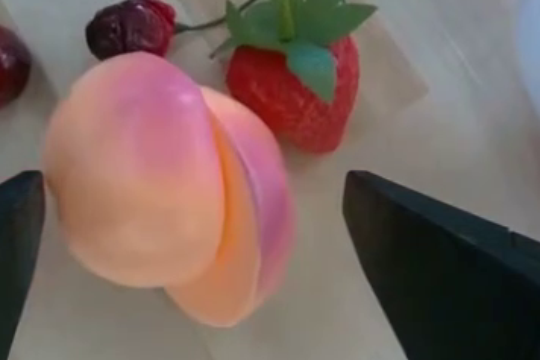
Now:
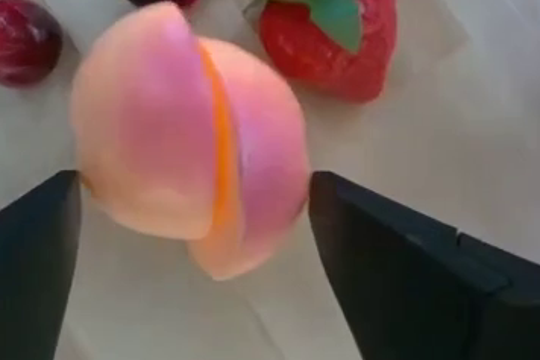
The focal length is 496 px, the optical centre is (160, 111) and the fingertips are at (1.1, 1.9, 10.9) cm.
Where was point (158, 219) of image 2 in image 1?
[136, 263]
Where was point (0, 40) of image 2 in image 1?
out of view
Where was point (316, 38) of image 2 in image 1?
[289, 86]
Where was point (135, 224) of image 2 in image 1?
[107, 268]
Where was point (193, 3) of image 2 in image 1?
[163, 52]
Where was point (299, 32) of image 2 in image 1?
[272, 79]
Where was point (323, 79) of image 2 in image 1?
[293, 128]
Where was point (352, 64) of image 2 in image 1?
[323, 114]
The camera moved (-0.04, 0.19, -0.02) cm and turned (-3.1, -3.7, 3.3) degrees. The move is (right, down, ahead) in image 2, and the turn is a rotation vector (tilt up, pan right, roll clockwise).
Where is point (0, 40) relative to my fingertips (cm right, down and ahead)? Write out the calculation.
Match in image 1: out of view, so can't triangulate
Depth: about 13.0 cm
Right of the camera = (x - centre x) * depth / focal length = (0 - 160) * 13.0 / 496 = -4.2 cm
Down from the camera = (y - centre y) * depth / focal length = (40 - 111) * 13.0 / 496 = -1.9 cm
From the fingertips = (right, down, depth) - fingertips = (-4.2, -1.9, 13.0) - (1.1, 1.9, 10.9) = (-5.3, -3.8, 2.1) cm
Between the fingers? no
